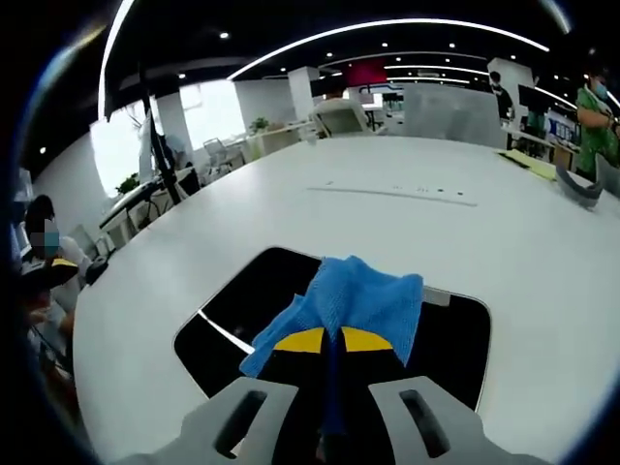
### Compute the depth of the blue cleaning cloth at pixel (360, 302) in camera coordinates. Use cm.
12.4 cm

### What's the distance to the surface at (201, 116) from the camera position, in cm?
349.1 cm

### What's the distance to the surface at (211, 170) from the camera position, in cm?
364.9 cm

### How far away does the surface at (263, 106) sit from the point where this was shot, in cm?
460.7 cm

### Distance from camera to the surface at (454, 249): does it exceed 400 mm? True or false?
false

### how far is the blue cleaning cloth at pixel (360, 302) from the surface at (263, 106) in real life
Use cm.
600.7 cm

